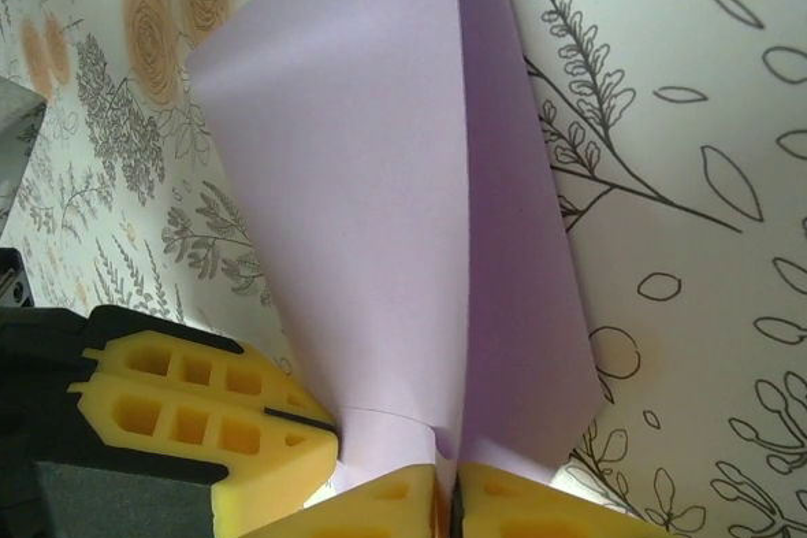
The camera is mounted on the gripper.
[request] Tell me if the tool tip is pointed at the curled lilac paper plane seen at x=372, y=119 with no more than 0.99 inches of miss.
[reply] no
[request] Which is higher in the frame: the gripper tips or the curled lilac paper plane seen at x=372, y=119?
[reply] the curled lilac paper plane seen at x=372, y=119
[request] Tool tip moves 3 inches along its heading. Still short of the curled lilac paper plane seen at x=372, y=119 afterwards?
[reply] no
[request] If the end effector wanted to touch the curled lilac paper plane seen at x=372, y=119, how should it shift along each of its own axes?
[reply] left 0.6 inches, up 2.2 inches and forward 1.6 inches
